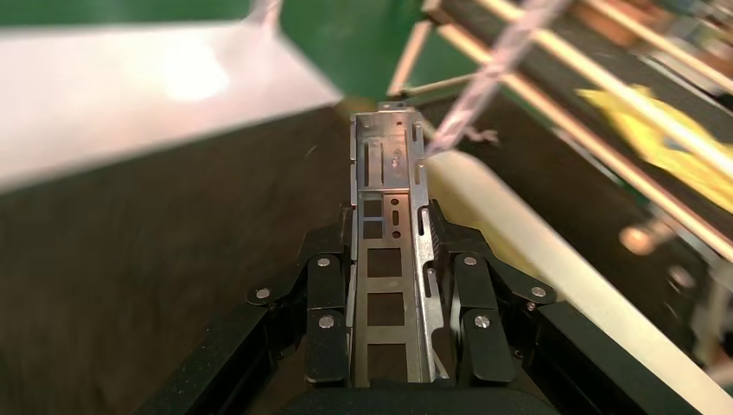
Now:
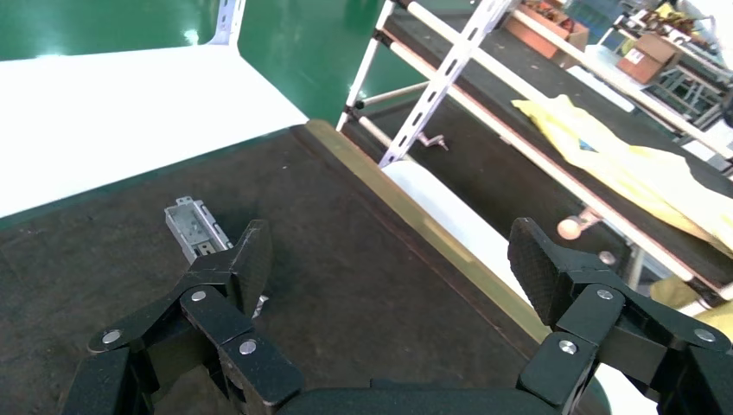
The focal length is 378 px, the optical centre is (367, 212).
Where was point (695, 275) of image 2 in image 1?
out of view
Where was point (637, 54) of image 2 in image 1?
[723, 47]
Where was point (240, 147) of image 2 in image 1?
[262, 124]
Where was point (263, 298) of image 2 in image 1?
hidden
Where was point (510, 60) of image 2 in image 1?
[576, 46]
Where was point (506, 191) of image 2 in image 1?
[562, 194]
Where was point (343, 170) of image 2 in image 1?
hidden
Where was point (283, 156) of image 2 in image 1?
[311, 136]
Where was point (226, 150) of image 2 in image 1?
[245, 127]
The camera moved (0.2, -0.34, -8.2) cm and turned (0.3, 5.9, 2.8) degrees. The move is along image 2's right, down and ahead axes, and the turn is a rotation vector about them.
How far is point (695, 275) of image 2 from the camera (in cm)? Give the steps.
Same point in image 1: out of view, so can't triangulate
Depth ~ 80.9 cm
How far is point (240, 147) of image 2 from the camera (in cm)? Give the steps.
Same point in image 1: (262, 124)
Lens distortion: small
Corrected for the turn = (262, 124) rotated by (-0.3, -5.9, -2.8) degrees = (215, 129)
Parallax in x = 215 - 240 = -25 px
Pixels from centre = 215 - 367 = -152 px
Depth = (focal length * move right - pixels from centre * move ahead) / parallax = (378 * 0.2 - (-152) * (-8.2)) / (-25) = (75.6 - 1246.4) / (-25) = -1170.8 / (-25) = 46.8 cm
